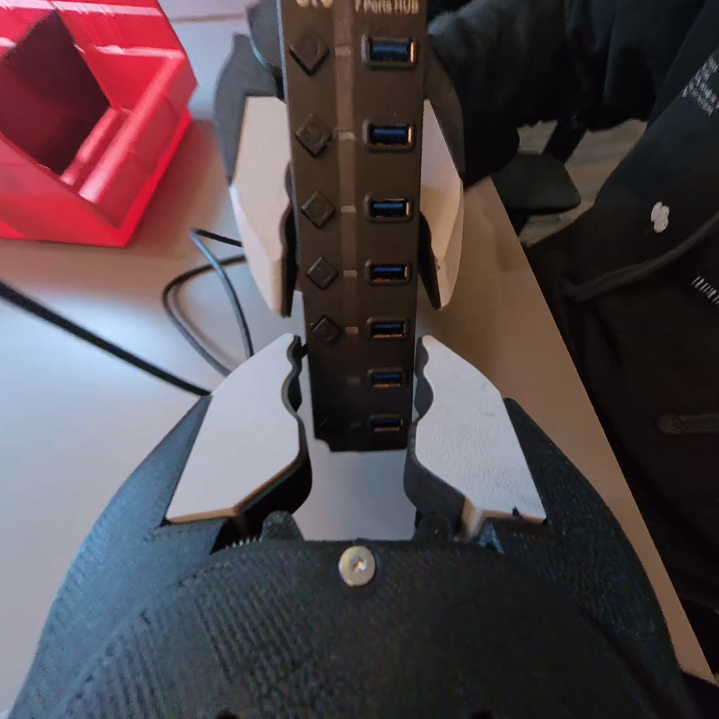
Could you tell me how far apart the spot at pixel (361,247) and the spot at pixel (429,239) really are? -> 3.2 cm
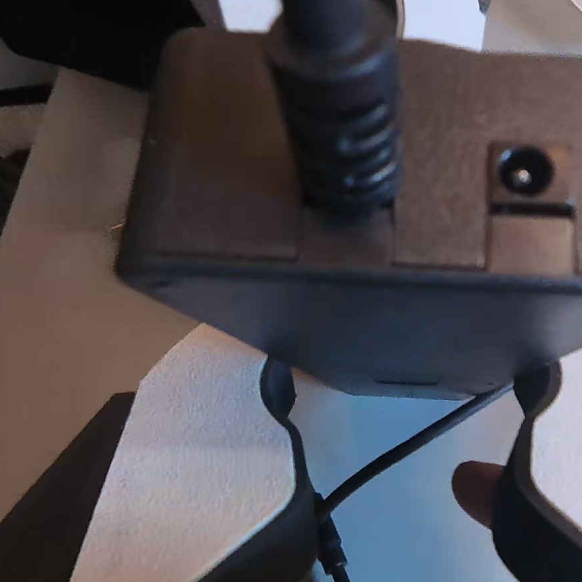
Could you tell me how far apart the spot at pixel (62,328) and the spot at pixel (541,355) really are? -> 22.6 cm
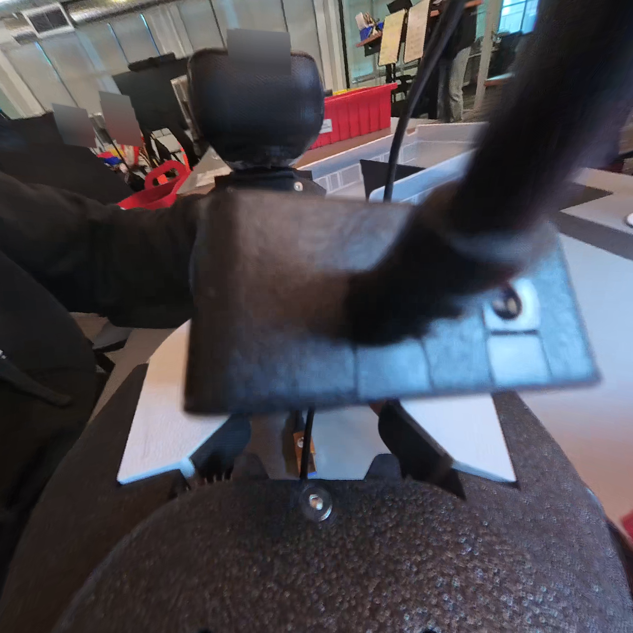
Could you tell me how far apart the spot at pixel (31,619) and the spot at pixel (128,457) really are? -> 2.5 cm
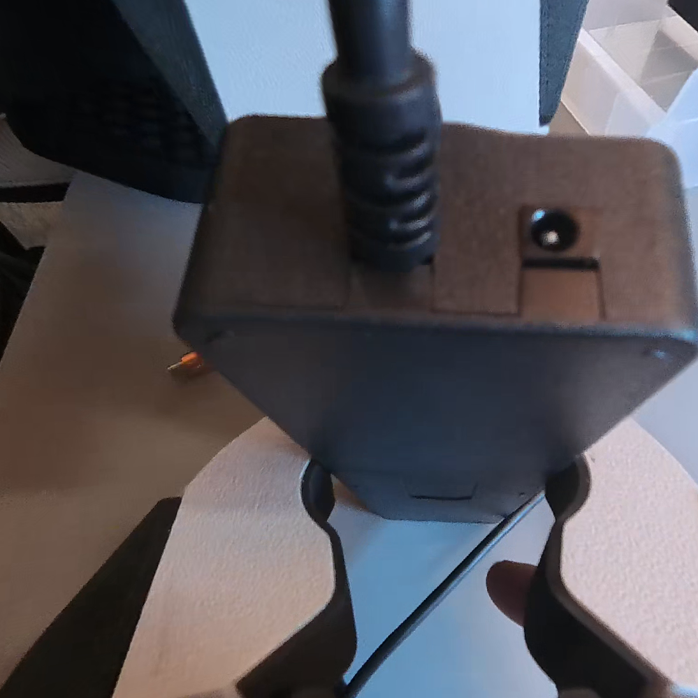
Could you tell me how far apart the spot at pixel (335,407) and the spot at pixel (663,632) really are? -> 5.2 cm
